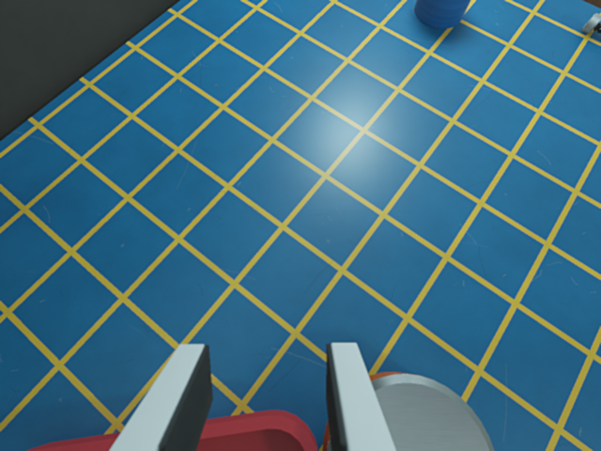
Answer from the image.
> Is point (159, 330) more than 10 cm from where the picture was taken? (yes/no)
yes
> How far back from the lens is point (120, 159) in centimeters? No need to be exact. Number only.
27
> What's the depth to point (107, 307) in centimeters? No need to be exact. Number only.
23
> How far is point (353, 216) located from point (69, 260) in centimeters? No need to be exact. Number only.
20
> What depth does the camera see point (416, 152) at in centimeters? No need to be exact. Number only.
27
